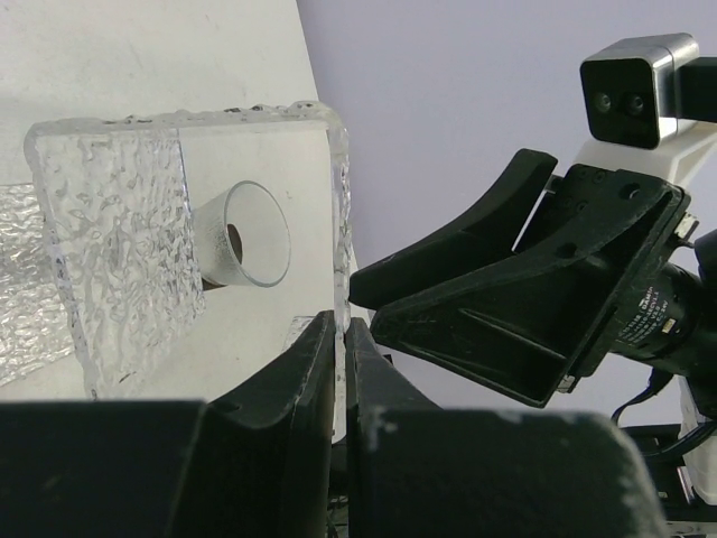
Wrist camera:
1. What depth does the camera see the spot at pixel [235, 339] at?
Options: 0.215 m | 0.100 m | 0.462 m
0.462 m
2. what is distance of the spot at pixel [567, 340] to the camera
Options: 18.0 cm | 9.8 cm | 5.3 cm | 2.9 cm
18.0 cm
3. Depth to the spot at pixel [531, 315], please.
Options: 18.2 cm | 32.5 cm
18.2 cm
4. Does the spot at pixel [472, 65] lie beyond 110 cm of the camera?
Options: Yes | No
No
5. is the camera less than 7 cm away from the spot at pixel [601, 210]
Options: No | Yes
No
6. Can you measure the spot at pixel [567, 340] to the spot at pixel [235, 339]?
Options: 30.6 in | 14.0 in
14.0 in
